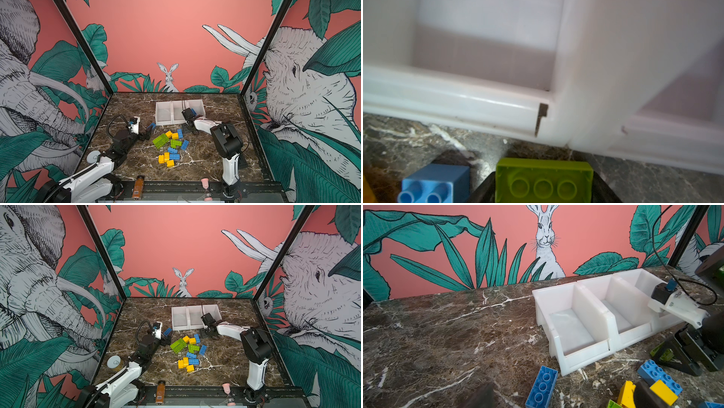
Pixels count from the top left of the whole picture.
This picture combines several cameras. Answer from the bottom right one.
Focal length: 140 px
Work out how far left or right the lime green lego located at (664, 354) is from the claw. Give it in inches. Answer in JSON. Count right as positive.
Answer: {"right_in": 8}
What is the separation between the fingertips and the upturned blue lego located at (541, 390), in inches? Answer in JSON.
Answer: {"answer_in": 6}
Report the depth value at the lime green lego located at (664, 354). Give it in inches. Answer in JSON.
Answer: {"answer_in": 11}
